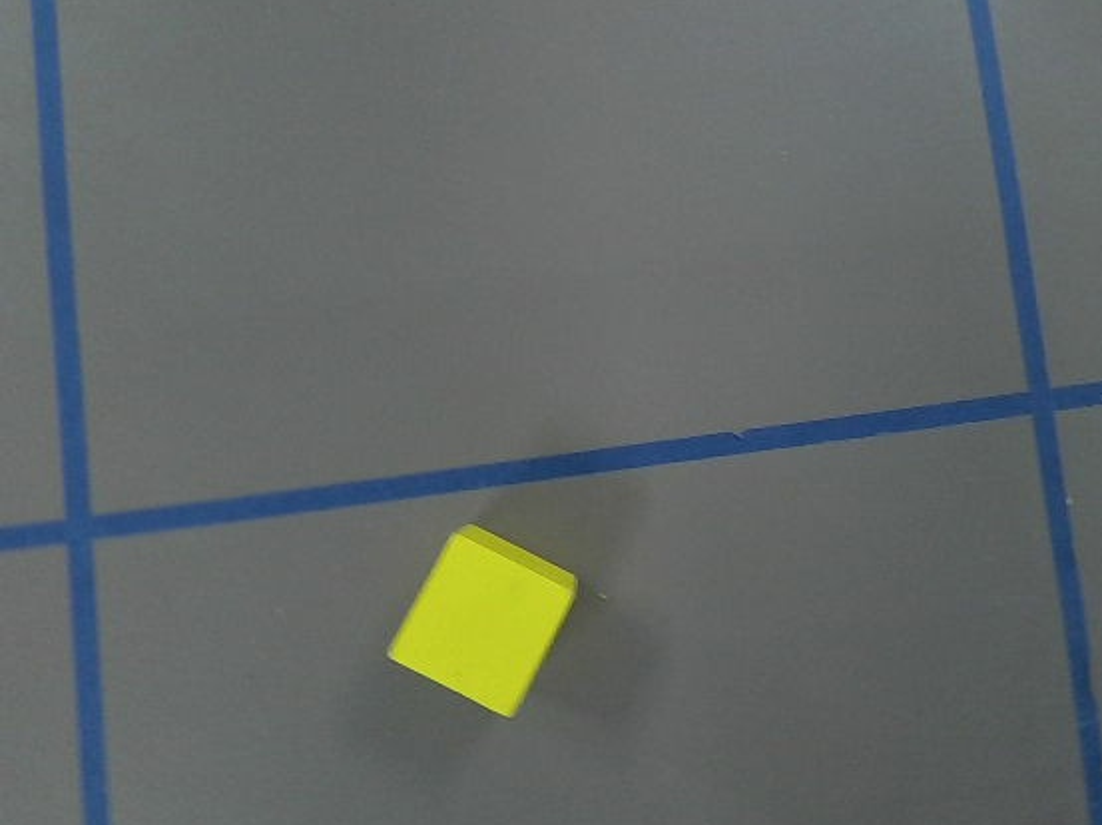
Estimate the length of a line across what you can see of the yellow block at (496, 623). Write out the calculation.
Physical size ~ 4.8 cm
Edges: (422, 586), (547, 649)
Size in the image = sqrt((547 - 422)**2 + (649 - 586)**2) = 140 px
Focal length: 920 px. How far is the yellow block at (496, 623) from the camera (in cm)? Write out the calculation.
Distance = focal length * physical size / size in the image = 920 * 4.8 / 140 = 31.5 cm
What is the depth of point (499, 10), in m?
0.38
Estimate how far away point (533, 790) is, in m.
0.36
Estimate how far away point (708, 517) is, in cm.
37.2
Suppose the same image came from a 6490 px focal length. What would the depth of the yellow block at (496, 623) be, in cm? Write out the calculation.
Distance = focal length * physical size / size in the image = 6490 * 4.8 / 140 = 222.5 cm
